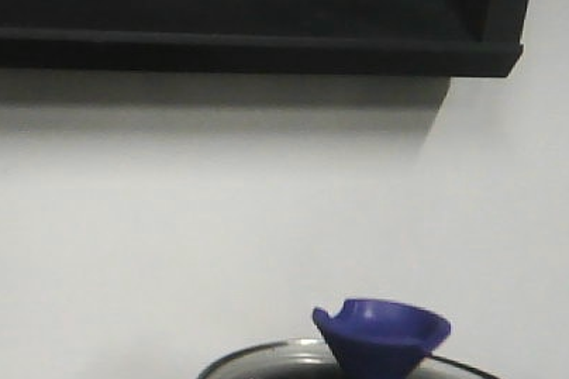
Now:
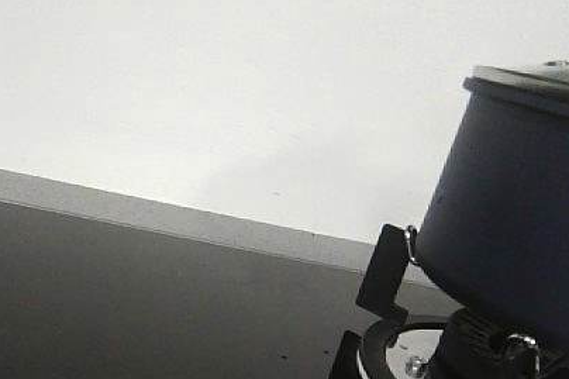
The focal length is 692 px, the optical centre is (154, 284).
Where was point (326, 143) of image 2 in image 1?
[127, 351]
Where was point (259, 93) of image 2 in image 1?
[53, 327]
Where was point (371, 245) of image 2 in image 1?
out of view
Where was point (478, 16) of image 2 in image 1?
[224, 220]
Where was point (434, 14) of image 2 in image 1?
[187, 228]
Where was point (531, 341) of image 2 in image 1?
out of view
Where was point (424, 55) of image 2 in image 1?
[189, 261]
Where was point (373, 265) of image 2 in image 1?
out of view
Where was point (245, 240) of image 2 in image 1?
out of view
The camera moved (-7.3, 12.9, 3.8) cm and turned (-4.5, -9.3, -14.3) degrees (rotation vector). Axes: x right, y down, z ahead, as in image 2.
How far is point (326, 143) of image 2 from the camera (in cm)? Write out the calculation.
In image 1: (127, 351)
Lens distortion: small
With the camera's turn undone = (127, 351) rotated by (4.5, 9.3, 14.3) degrees = (230, 302)
Shift in y = 302 - 143 = 159 px
Pixels from centre = 302 - 284 = 18 px
Depth = (focal length × move down - pixels from centre × move ahead) / shift = (692 × 12.9 - 18 × 3.8) / 159 = (8926.8 - 68.4) / 159 = 8858.4 / 159 = 55.7 cm
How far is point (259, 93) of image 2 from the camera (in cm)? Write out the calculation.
In image 1: (53, 327)
Lens distortion: small
With the camera's turn undone = (53, 327) rotated by (4.5, 9.3, 14.3) degrees = (164, 261)
Shift in y = 261 - 93 = 168 px
Pixels from centre = 261 - 284 = -23 px
Depth = (focal length × move down - pixels from centre × move ahead) / shift = (692 × 12.9 - (-23) × 3.8) / 168 = (8926.8 - (-87.4)) / 168 = 9014.2 / 168 = 53.7 cm
